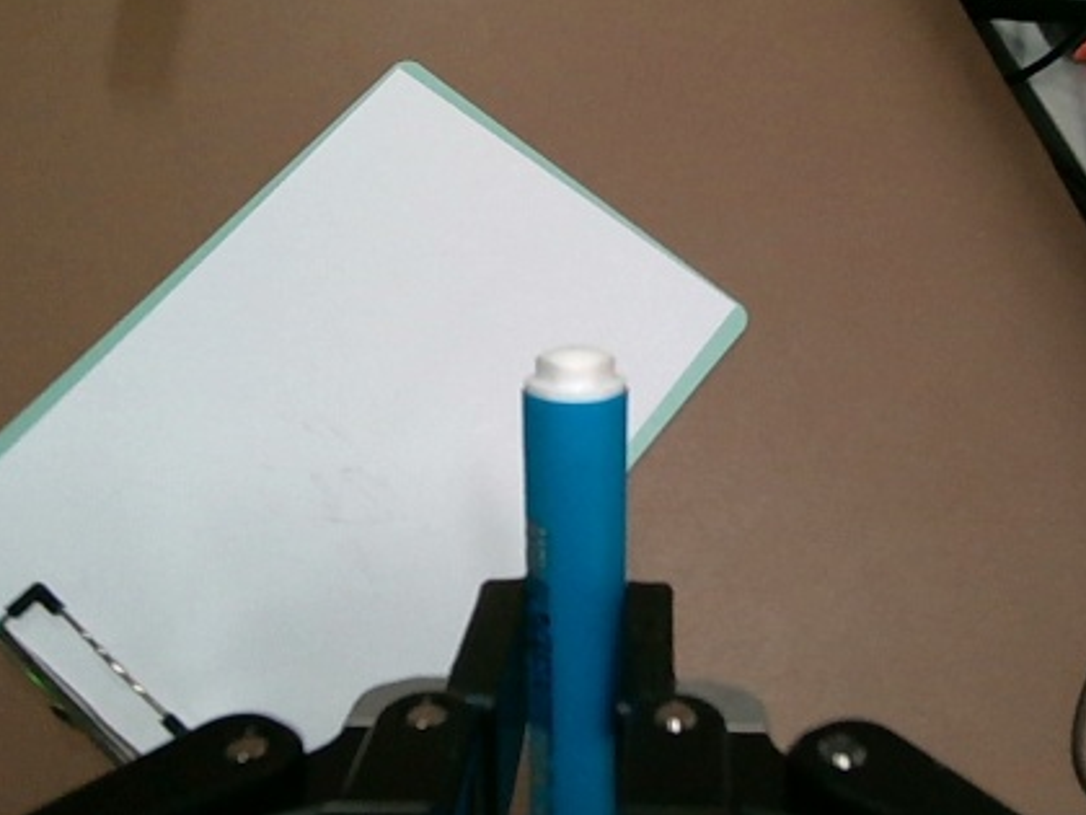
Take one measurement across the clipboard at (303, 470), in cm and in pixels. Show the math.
Real span ≈ 30.7 cm
Endpoints: (57, 708), (590, 194)
Apparent span = √((590 - 57)² + (708 - 194)²) = 740 px
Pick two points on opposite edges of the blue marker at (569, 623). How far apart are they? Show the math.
Real span ≈ 1.3 cm
Endpoints: (531, 623), (619, 623)
Apparent span = 619 - 531 = 88 px
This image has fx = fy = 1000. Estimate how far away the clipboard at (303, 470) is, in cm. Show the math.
Depth = focal length × real span / apparent span = 1000 × 30.7 / 740 = 41.5 cm
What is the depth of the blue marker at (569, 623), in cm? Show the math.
Depth = focal length × real span / apparent span = 1000 × 1.3 / 88 = 14.8 cm
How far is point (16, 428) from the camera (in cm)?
43.4
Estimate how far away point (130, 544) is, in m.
0.42
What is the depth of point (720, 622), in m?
0.41
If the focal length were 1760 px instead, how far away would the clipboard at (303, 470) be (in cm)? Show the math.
Depth = focal length × real span / apparent span = 1760 × 30.7 / 740 = 73.0 cm
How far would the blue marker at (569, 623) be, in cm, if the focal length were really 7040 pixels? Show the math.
Depth = focal length × real span / apparent span = 7040 × 1.3 / 88 = 104.0 cm
